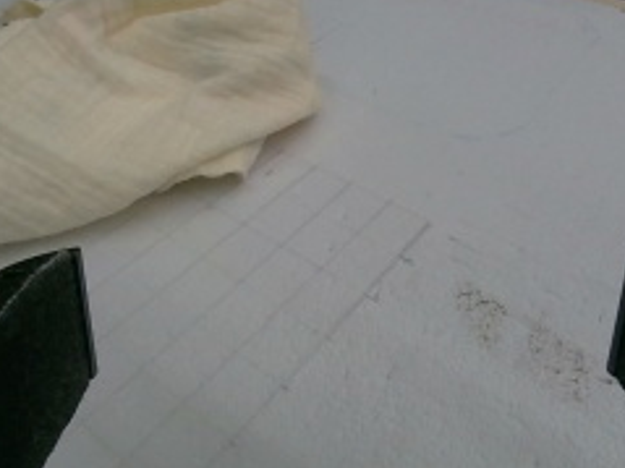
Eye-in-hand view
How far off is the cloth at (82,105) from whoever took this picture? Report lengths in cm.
22.5 cm
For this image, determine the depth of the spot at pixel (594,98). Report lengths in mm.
305 mm
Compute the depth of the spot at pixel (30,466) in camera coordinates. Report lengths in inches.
2.8 in
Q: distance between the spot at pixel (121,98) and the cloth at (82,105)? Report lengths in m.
0.017 m
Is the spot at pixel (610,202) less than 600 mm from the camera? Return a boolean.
True
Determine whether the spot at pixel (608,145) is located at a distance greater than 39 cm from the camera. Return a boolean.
False
